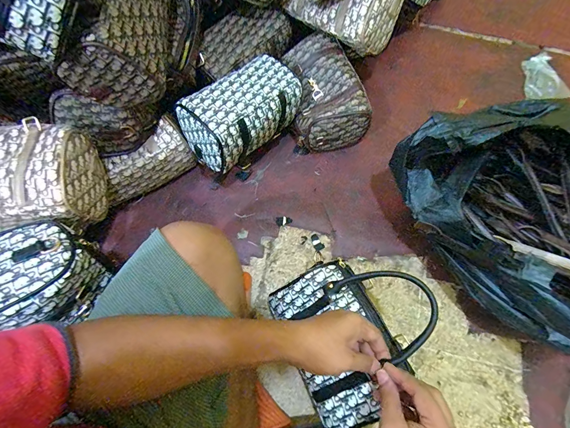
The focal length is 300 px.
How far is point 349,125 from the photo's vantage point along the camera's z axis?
2.013ft

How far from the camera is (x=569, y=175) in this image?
0.478 metres

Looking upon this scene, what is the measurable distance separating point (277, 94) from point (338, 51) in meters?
0.186

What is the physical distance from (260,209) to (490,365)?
53.2 cm

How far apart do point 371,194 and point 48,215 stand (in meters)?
0.579

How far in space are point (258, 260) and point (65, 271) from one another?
319 mm

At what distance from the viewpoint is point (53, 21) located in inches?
13.81

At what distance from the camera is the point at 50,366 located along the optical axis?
26.0cm

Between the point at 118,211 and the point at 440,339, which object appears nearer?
the point at 440,339

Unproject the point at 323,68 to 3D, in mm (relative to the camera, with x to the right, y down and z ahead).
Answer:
(82, -307, 626)

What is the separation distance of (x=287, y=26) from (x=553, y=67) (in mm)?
711

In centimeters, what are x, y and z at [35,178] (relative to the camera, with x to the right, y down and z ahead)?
(-35.7, -5.1, 42.6)

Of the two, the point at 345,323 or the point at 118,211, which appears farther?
the point at 118,211

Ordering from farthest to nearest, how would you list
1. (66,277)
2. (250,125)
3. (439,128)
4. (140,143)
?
(140,143), (250,125), (439,128), (66,277)

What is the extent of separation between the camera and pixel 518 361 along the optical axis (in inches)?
21.79

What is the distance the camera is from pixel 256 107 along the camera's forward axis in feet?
1.753

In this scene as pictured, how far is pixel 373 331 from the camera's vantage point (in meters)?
0.362

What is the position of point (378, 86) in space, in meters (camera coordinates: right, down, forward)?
(0.234, -0.318, 0.743)

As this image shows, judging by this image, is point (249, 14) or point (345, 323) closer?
point (345, 323)

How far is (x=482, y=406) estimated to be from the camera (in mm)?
528

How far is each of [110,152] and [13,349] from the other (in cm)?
41.1

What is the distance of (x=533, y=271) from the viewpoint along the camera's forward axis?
1.366 ft

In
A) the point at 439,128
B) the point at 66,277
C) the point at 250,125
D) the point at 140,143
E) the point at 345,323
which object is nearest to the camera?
the point at 345,323
